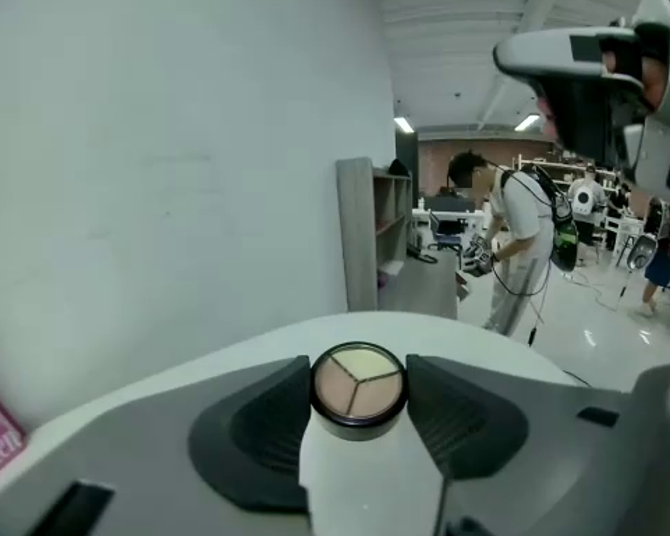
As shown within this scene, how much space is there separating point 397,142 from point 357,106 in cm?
102.1

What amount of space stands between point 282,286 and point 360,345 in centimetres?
44.0

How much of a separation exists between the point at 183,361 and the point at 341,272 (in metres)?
0.589

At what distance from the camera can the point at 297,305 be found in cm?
57.8

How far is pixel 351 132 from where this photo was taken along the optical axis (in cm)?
75.6

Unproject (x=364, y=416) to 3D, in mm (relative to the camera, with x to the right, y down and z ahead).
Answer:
(12, 67, 83)

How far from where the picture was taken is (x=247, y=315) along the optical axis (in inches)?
16.93

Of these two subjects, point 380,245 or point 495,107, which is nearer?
point 380,245

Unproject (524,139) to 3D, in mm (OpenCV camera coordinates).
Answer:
(4670, -3197, 3499)

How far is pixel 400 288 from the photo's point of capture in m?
1.063

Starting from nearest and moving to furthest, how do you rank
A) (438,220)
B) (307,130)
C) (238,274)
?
(238,274)
(307,130)
(438,220)

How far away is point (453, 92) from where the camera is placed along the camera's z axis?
2579 millimetres

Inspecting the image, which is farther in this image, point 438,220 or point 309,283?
point 438,220

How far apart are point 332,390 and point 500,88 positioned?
4.167m

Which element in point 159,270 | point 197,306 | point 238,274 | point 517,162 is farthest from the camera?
point 517,162

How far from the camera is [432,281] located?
1098 mm

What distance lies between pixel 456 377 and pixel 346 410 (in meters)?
0.051

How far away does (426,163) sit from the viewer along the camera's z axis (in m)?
4.634

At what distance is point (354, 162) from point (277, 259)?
1.314 ft

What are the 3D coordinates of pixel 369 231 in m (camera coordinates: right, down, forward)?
(0.117, -0.122, 0.692)

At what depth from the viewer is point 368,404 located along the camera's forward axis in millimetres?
87

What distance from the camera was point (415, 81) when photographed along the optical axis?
238.2cm
